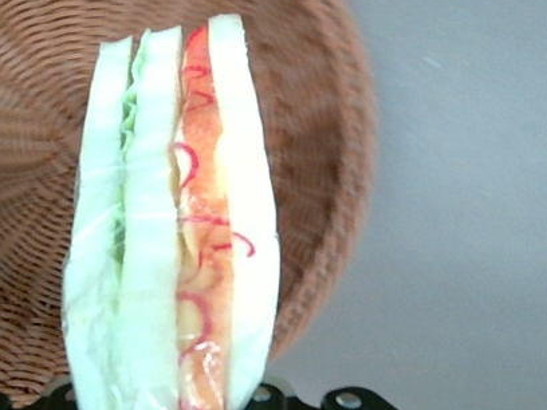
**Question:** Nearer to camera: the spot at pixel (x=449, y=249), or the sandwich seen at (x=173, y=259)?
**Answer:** The sandwich seen at (x=173, y=259) is nearer.

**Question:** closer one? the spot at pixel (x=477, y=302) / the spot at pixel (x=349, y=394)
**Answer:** The spot at pixel (x=349, y=394).

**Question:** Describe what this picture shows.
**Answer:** A sandwich with white bread, a green leafy filling and an orange-red filling is held over a round brown woven basket on a plain grey surface, with dark gripper parts at the bottom edge.

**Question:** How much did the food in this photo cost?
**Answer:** I can't tell its price from the photo.

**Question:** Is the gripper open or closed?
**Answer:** It's hard to be sure, because only small dark parts of the gripper show at the bottom edge, on either side of the sandwich.

